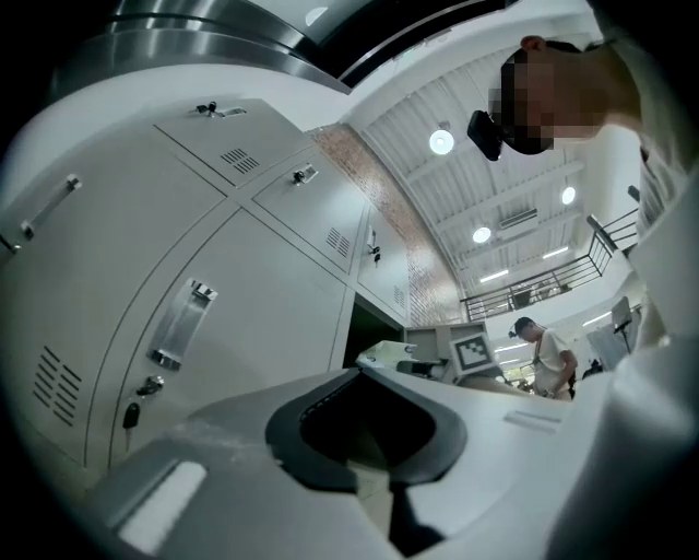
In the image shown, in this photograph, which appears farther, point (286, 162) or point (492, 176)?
point (492, 176)

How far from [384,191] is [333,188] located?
217.3cm

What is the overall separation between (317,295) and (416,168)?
14.335 feet

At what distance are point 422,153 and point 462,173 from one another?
1090 mm

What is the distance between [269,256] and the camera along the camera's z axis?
0.826 feet

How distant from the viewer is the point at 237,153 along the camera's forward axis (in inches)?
9.97

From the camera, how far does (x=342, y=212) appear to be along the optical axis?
0.462 meters

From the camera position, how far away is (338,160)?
1.563 meters

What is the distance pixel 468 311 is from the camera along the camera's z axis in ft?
12.803

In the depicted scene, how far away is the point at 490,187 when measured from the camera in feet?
10.209

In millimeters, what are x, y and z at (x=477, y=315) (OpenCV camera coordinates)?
(3480, 944, 3870)

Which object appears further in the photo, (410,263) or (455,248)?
(455,248)

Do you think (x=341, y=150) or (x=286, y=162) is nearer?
(x=286, y=162)

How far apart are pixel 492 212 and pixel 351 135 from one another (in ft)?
13.411

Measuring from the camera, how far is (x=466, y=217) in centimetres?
380.2

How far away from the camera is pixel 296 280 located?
27.6 cm

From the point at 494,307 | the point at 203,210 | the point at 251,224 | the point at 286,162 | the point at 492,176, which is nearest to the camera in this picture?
the point at 203,210

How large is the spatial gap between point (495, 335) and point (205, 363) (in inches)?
192.19

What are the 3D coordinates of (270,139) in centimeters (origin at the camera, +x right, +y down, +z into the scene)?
(-22.0, -38.4, 33.7)

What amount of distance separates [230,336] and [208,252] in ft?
0.387

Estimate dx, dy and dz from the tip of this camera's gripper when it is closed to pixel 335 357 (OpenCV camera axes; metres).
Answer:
(-0.037, 0.082, 0.170)

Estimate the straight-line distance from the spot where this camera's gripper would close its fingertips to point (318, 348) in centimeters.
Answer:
17.5

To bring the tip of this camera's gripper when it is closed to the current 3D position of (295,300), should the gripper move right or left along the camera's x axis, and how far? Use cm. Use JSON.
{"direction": "left", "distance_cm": 10.1}

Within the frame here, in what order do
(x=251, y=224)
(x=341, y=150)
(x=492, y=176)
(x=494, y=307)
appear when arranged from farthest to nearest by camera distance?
(x=494, y=307)
(x=492, y=176)
(x=341, y=150)
(x=251, y=224)

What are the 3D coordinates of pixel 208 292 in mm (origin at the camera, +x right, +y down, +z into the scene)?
(-181, 14, 169)

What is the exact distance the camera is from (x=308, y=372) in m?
0.233

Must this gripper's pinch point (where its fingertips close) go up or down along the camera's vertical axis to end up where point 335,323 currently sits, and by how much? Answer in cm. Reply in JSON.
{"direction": "down", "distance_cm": 2.6}
